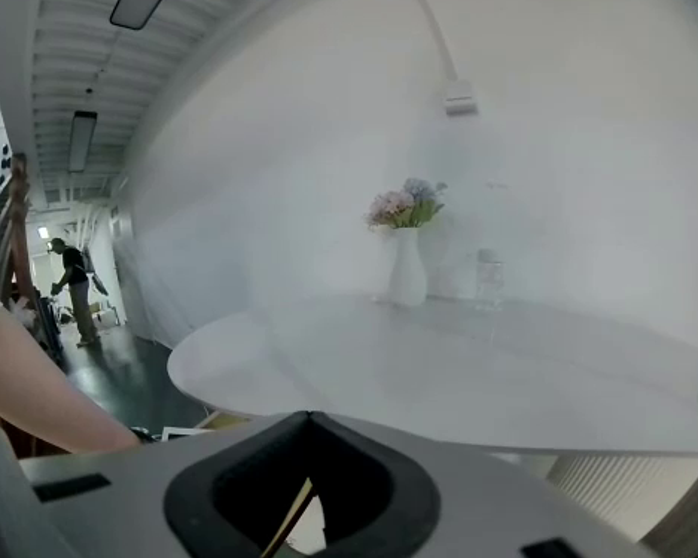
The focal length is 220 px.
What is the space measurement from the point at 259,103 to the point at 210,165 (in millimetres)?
463

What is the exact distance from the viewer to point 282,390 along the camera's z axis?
0.863 feet

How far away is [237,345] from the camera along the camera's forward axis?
0.40 metres

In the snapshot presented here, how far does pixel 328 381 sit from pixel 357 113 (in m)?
0.81

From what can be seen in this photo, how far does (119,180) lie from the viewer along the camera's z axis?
2083 millimetres

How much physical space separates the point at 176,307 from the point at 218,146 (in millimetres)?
1320

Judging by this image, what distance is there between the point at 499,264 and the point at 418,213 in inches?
8.88

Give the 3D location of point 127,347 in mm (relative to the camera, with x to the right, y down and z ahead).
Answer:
(-2943, 858, 2043)

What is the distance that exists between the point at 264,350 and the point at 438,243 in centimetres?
54.9

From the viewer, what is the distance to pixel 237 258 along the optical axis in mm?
1054

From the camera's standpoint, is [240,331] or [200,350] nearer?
[200,350]

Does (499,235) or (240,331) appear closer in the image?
(240,331)

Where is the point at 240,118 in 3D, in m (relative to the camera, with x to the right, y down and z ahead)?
(-0.505, -0.820, 0.924)

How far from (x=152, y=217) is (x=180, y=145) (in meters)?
0.80

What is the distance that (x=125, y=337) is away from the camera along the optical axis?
7.714 ft

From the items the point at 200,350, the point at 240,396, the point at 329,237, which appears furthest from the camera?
the point at 329,237

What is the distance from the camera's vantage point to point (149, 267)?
5.706ft

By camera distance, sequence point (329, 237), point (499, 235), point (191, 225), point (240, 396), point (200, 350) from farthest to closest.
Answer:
point (191, 225) → point (329, 237) → point (499, 235) → point (200, 350) → point (240, 396)

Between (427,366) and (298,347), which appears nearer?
(427,366)

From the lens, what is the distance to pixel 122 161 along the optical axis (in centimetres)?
197.9

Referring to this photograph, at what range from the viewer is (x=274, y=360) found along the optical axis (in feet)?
1.13

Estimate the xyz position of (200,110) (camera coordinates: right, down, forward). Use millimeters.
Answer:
(-884, -1105, 1070)

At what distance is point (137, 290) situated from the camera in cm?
209.0
